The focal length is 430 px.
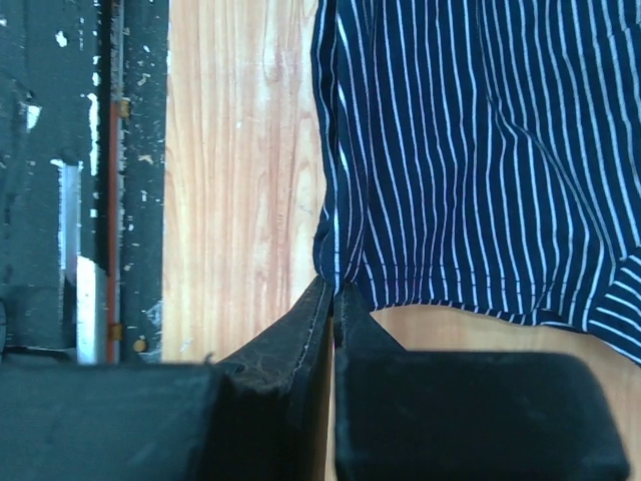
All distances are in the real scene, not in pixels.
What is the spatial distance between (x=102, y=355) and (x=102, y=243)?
63mm

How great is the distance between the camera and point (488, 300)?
20.1 cm

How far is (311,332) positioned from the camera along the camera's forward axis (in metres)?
0.098

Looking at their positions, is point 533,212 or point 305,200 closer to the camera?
point 533,212

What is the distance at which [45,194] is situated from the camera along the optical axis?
0.242 metres

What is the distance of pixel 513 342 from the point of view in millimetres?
206

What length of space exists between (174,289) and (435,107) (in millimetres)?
161

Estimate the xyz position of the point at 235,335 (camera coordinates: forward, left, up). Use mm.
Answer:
(230, 44, -50)

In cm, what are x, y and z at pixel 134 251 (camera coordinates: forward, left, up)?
(25.7, 10.7, -0.6)

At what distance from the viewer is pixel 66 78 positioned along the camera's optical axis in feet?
0.777

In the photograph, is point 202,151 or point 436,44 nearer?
point 436,44

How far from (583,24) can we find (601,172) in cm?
6.8

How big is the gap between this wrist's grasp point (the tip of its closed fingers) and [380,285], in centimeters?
5.6

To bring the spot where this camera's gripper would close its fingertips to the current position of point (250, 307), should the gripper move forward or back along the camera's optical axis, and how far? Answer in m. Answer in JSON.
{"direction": "forward", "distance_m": 0.078}

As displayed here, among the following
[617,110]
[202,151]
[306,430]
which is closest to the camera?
[306,430]

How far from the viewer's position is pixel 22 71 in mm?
240

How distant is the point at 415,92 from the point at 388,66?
17 millimetres

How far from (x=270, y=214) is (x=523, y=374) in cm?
19.6

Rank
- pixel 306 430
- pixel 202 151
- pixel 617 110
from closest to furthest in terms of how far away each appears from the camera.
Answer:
1. pixel 306 430
2. pixel 617 110
3. pixel 202 151

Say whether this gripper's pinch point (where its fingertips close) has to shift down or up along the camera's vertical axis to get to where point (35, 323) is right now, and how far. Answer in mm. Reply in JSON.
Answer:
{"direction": "down", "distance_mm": 28}

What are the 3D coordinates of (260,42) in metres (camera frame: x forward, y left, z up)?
(0.218, 0.030, 0.100)

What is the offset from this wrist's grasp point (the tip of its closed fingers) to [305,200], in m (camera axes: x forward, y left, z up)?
(0.070, 0.013, 0.037)

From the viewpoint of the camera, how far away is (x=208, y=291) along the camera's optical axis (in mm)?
231

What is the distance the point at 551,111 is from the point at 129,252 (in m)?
0.237

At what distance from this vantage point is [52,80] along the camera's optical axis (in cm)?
23.8

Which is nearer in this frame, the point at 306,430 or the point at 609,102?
the point at 306,430

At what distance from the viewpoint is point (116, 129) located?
25.4cm
